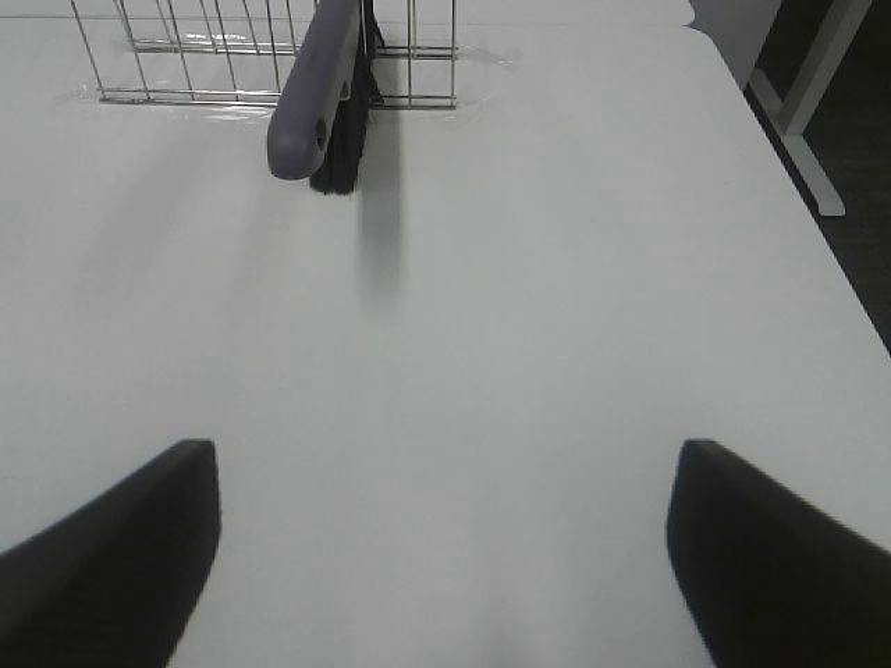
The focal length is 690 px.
Lining my fingers up with the brush handle at pixel <316, 84> takes a sideways move of 6.5cm left.
The gripper's vertical error to the brush handle at pixel <316, 84>, expressed in its own frame, is 5.1cm up.
